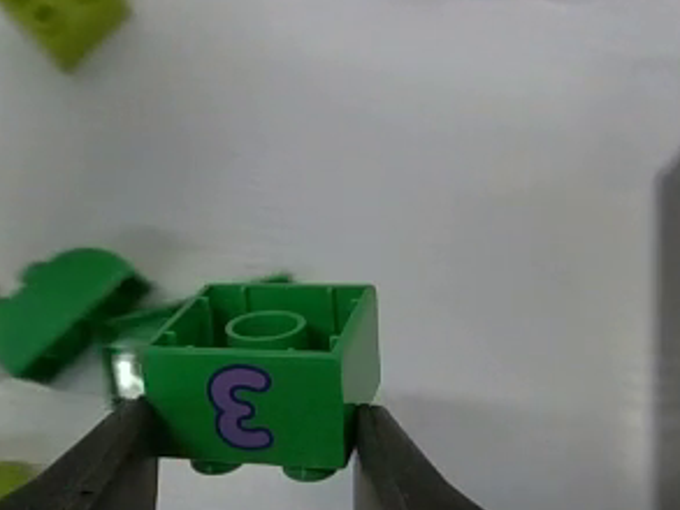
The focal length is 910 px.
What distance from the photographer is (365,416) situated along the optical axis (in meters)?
0.135

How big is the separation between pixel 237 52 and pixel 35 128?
0.072 metres

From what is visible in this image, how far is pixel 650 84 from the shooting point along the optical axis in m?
0.303

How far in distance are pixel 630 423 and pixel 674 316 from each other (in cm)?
3.5

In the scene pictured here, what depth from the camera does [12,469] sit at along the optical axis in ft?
0.872

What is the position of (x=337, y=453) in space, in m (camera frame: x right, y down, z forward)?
(0.000, 0.030, 0.137)

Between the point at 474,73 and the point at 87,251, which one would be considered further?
the point at 474,73

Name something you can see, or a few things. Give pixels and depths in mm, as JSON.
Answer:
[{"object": "dark green brick", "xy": [265, 369], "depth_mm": 133}]

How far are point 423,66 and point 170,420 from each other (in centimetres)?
19.5

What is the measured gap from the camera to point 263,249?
0.960 feet

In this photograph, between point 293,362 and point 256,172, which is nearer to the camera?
point 293,362

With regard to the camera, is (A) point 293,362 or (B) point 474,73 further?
(B) point 474,73

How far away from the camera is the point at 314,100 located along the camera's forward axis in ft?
0.995

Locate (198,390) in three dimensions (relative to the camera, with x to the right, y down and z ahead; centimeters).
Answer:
(-2.2, 2.1, 13.6)

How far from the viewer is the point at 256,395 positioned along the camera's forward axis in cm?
13.5

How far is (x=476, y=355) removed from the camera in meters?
0.284

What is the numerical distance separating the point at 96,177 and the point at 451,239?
117 mm

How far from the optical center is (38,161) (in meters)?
0.300
